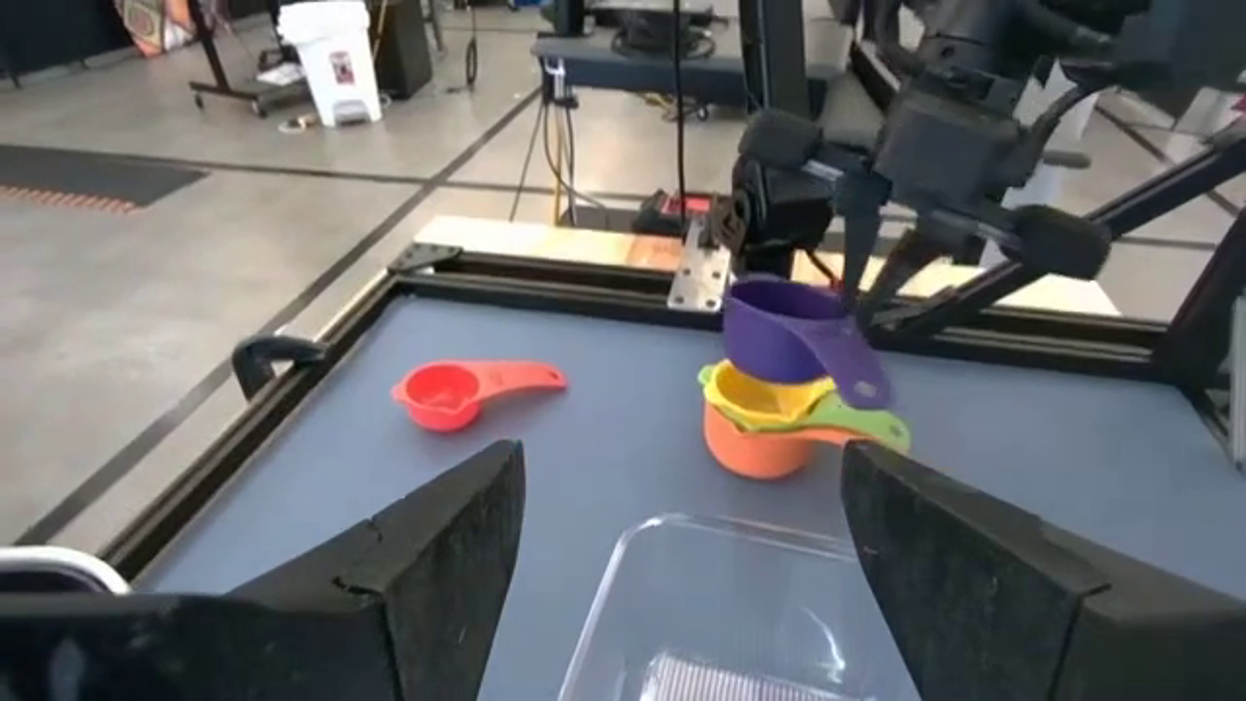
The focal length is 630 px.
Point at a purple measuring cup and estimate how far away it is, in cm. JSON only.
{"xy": [793, 339], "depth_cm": 35.4}
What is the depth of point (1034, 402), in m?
0.515
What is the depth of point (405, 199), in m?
2.868
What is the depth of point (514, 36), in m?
5.322
